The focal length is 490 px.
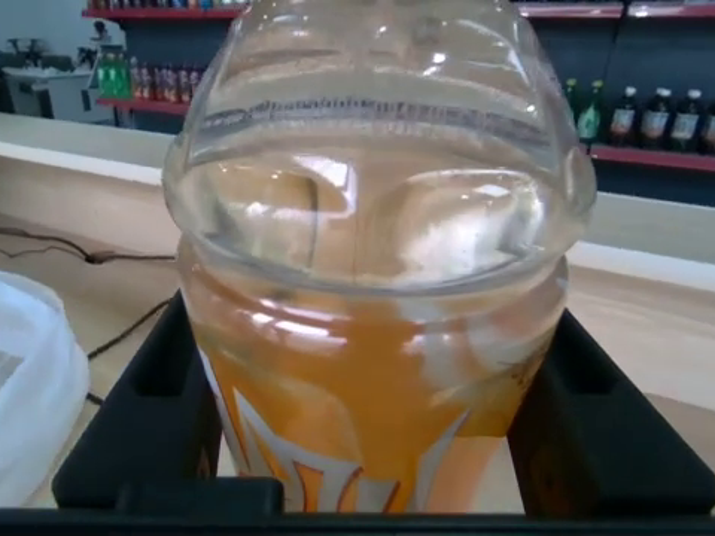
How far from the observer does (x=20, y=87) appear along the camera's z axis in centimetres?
409.4

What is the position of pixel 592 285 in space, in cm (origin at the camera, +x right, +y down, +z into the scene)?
(19.7, 1.5, 43.0)

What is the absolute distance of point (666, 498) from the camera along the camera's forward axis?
0.068 metres

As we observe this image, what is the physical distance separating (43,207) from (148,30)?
210.6cm

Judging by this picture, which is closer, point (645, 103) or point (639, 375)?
point (639, 375)

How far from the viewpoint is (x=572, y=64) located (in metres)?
1.769

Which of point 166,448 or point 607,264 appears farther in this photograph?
point 607,264

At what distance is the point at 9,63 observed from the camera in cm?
422.9

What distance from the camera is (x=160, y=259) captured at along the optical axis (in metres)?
0.662

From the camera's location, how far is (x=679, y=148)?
1.560 metres

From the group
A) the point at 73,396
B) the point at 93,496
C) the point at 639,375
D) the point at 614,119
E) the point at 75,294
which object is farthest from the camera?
the point at 614,119

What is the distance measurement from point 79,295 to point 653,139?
1.703m

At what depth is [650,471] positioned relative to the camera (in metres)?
0.070

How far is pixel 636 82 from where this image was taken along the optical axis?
67.53 inches

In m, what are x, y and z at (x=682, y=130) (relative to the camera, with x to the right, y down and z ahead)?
(0.991, -0.423, 1.568)

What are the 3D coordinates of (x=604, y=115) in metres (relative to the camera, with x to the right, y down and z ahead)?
(0.822, -0.513, 1.699)

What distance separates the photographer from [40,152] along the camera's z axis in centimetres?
56.4

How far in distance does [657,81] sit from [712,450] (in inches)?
65.06

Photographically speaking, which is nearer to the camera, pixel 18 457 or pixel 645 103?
pixel 18 457

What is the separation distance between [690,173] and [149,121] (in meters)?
2.316

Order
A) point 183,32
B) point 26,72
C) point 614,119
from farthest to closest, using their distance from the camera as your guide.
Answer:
point 26,72, point 183,32, point 614,119

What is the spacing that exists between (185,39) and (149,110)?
39.5 cm

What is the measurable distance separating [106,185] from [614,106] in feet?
5.440
